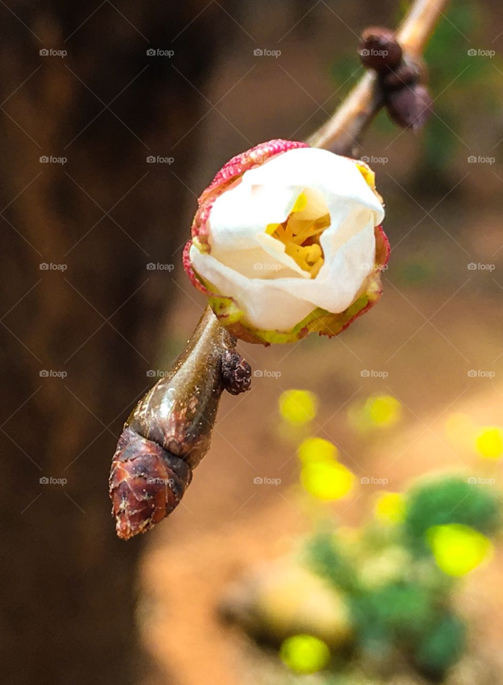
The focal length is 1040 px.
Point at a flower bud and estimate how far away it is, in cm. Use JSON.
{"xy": [288, 242], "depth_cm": 6.3}
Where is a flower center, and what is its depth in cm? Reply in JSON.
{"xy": [303, 231], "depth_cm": 6.3}
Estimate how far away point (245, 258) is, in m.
0.063
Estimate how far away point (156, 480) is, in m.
0.066
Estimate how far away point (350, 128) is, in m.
0.078
